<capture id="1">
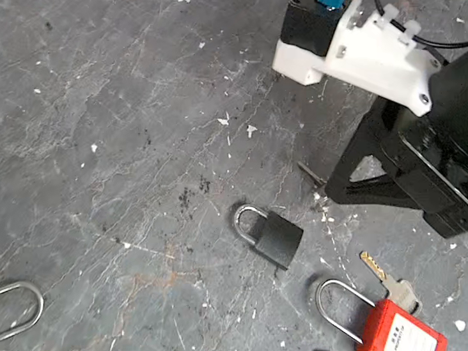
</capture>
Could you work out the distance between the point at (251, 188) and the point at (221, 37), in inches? 5.6
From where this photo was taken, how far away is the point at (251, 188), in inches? 14.0
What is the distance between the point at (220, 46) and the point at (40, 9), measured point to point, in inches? 6.7
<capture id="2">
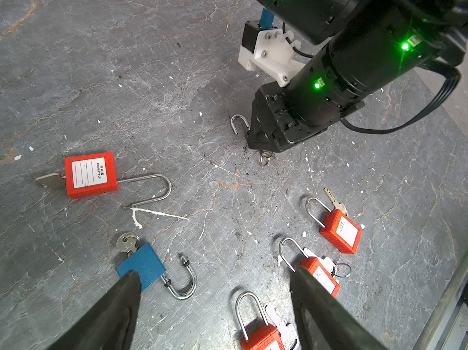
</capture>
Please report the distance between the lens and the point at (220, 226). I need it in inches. 10.2
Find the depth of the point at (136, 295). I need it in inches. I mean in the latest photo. 3.4
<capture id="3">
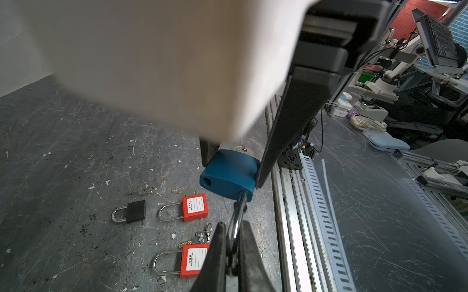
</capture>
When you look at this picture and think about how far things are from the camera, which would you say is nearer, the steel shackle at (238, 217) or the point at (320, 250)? steel shackle at (238, 217)
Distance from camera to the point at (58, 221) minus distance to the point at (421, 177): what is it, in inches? -10.8
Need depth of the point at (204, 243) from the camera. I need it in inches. 11.4
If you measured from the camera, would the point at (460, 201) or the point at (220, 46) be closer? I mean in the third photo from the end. point at (460, 201)
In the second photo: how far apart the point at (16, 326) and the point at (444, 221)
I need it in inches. 25.0
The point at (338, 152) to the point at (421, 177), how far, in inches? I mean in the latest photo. 10.6
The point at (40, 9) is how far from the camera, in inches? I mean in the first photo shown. 14.2
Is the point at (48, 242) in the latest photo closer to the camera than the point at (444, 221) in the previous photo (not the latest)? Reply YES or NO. YES
